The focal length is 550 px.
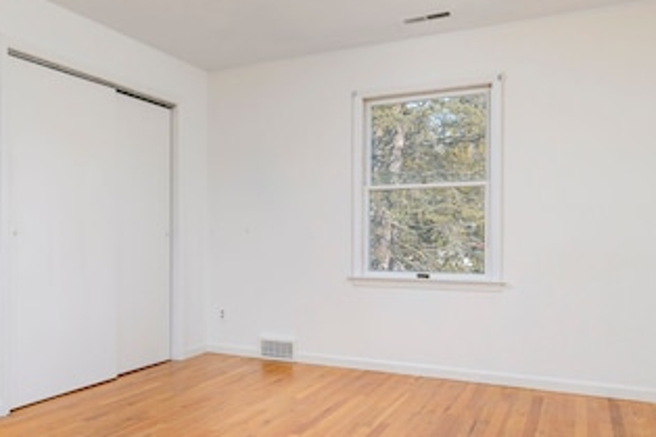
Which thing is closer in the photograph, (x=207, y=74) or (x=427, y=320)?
(x=427, y=320)

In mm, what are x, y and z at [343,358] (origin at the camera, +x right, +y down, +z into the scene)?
(108, 1222, 4804)

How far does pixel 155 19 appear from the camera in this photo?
4.09 m

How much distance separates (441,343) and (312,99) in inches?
93.3

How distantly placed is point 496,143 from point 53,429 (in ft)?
12.0

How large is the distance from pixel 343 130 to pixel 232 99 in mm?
1188

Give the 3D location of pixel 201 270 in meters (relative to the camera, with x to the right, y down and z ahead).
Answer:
(-1.25, 0.51, 5.25)

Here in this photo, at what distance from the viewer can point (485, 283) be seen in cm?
443

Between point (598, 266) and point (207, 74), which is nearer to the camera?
point (598, 266)

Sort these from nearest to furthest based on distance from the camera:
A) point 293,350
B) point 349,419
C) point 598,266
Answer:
point 349,419
point 598,266
point 293,350

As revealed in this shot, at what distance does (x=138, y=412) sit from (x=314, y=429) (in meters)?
1.13

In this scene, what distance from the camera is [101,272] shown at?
4.09 m

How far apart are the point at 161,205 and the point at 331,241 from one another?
1563mm

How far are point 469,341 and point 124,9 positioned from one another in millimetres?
3567

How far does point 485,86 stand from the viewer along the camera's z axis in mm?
4570

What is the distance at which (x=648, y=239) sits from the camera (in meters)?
4.11

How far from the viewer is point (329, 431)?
316 centimetres

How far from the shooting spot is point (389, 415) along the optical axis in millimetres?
3522

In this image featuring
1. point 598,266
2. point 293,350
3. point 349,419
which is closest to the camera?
point 349,419

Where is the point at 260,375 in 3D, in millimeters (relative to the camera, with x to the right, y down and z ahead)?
(-576, 1289, 4440)

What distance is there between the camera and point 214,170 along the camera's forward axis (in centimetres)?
536

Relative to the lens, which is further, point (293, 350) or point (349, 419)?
point (293, 350)

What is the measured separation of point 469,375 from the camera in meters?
4.41
